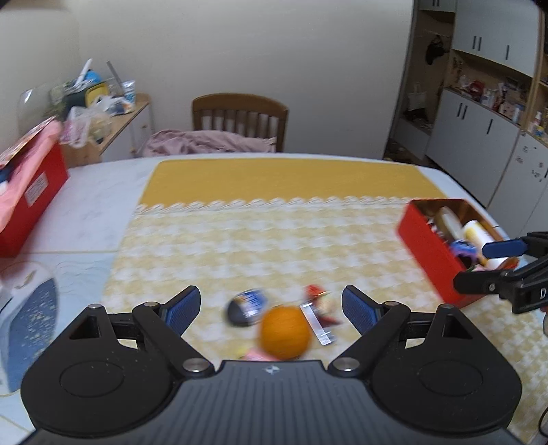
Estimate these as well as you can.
the point at 348,270 depth from viewpoint: 13 in.
d(the point at 71,156, the red packet located at 319,304): 26 in.
range delta the point at 269,64 minus the point at 156,224: 24 in.
the red packet located at 319,304 distance from lens: 11 in.
estimated 3D distance, the point at 348,270 to the point at 156,224: 12 in.
the point at 230,69 depth (from camera): 38 in.
true distance the point at 113,192 to the point at 269,64: 36 in.
true distance the point at 230,69 to the point at 292,345: 45 in.
